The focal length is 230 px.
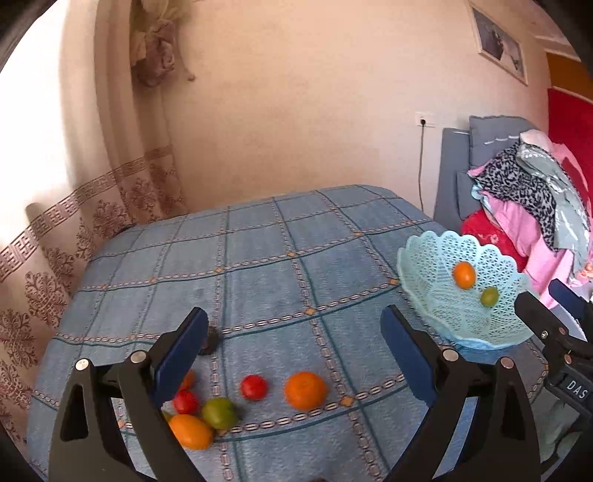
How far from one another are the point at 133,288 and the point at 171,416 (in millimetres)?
254

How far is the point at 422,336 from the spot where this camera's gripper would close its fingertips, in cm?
7.5

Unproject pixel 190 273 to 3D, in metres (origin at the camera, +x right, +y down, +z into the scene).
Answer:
(-0.180, 0.049, 0.365)

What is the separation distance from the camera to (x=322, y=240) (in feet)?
1.356

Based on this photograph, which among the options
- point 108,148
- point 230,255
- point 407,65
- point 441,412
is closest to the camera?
point 441,412

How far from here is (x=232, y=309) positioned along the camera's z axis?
298 mm

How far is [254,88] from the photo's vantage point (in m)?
0.945

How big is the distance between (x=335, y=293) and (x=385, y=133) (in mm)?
1237

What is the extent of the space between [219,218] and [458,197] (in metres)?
1.474

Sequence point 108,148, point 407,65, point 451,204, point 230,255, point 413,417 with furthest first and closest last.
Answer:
point 451,204 > point 407,65 > point 108,148 > point 230,255 > point 413,417

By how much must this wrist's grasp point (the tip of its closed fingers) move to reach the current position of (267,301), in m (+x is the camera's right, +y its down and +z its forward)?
(-0.036, 0.043, 0.174)

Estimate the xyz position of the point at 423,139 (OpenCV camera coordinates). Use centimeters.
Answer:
(85.4, -69.6, 121.5)

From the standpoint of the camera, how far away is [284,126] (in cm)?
108.2

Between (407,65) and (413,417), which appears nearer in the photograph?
(413,417)

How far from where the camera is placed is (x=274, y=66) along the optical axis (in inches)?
35.29

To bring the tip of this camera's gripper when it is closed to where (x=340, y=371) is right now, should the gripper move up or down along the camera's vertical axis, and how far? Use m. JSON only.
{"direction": "down", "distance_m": 0.098}

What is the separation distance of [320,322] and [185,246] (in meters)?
0.319

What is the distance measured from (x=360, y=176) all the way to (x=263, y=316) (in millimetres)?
1213

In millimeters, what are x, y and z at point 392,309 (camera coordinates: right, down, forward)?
(48, 32, 102)

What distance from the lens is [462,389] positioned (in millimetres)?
46

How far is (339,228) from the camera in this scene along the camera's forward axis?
43.9 centimetres

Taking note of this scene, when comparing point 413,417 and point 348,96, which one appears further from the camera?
point 348,96

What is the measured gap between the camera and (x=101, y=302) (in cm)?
29.6

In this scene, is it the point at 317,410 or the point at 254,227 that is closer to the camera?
the point at 317,410

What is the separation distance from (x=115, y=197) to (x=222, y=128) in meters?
0.693

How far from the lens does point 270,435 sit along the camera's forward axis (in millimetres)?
156

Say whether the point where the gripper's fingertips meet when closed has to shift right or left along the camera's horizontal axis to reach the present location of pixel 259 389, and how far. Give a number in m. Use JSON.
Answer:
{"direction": "left", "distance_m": 0.033}
